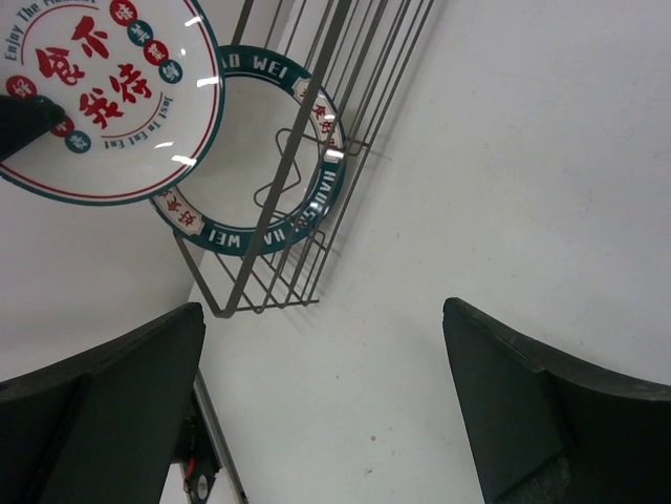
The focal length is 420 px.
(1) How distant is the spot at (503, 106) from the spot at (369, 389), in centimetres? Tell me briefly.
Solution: The spot at (369, 389) and the spot at (503, 106) sit about 25.2cm from each other.
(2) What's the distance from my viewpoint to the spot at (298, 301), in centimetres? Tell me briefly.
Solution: The spot at (298, 301) has a depth from the camera of 45.2cm.
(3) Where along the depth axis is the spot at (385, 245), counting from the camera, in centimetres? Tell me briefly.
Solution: The camera is separated from the spot at (385, 245) by 38.0cm.
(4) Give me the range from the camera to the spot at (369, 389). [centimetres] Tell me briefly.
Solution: From the viewpoint of this photo, the spot at (369, 389) is 36.0cm away.
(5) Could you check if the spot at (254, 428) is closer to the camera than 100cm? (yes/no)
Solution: Yes
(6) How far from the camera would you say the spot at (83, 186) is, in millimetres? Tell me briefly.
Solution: Along the camera's viewing axis, the spot at (83, 186) is 334mm out.
